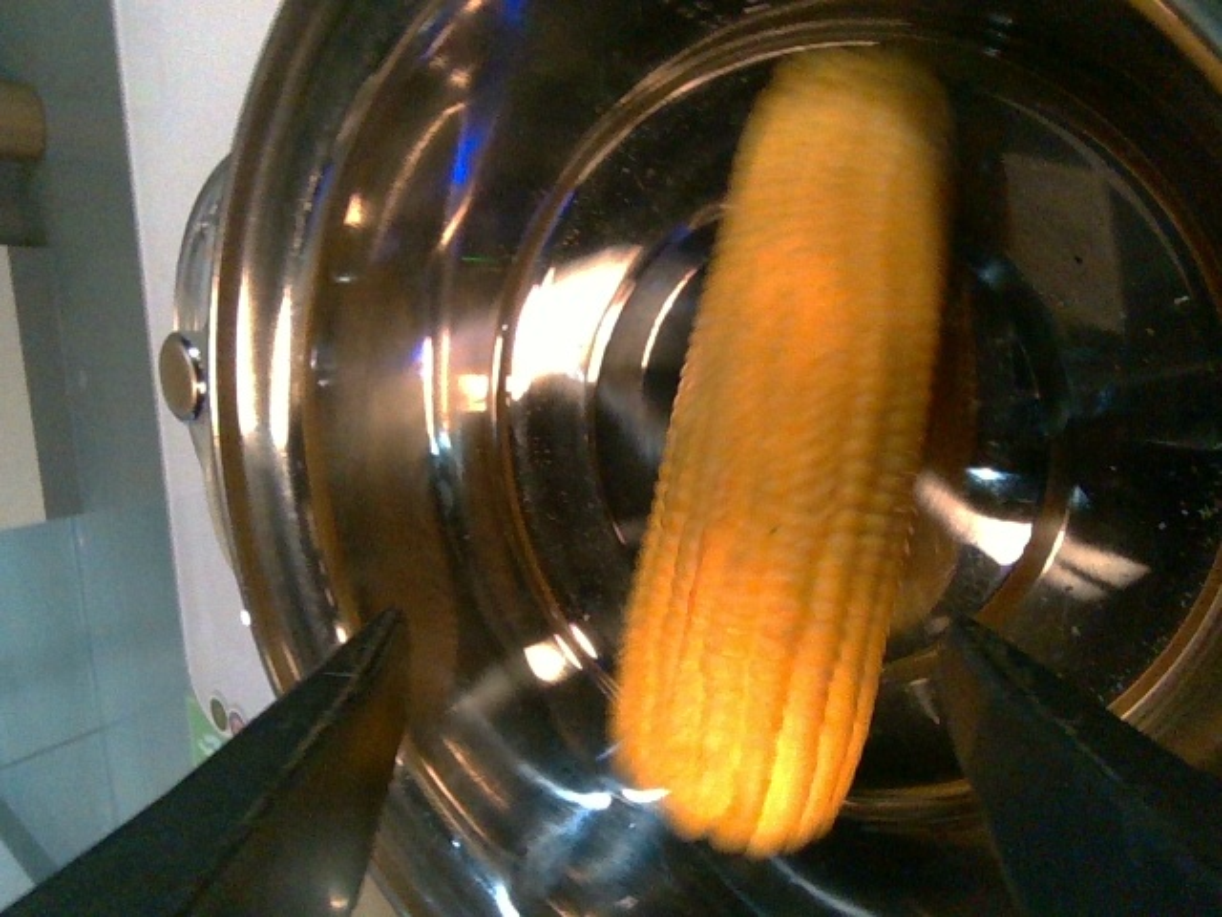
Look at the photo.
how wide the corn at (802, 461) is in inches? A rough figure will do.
2 in

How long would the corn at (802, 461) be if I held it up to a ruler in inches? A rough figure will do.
6 in

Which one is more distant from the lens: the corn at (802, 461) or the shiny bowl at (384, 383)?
the shiny bowl

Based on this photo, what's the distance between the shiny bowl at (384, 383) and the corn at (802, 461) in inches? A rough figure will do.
5 in

